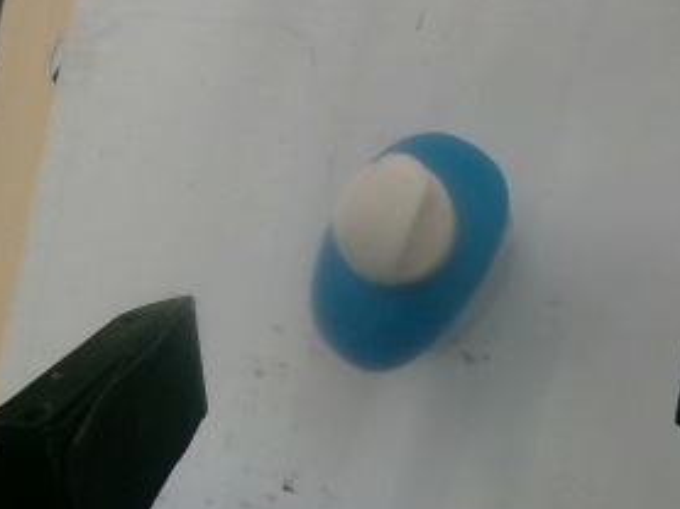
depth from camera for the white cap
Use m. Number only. 0.132
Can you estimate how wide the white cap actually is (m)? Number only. 0.030
